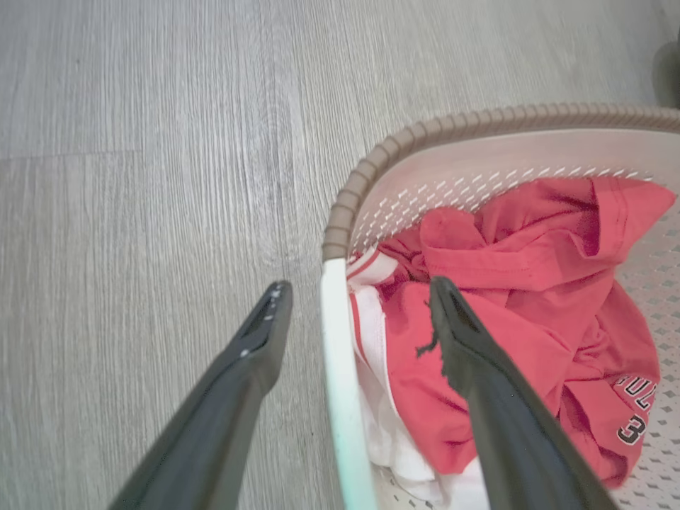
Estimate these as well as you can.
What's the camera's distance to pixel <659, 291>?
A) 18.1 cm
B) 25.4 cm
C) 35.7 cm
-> B
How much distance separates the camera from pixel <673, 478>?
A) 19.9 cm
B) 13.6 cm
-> A
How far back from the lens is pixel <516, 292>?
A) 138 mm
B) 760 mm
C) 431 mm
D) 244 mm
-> D
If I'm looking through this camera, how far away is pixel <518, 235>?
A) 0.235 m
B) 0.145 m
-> A
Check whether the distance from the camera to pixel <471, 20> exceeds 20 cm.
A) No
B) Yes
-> B
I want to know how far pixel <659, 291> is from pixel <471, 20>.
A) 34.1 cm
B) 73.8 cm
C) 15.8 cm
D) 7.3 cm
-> A
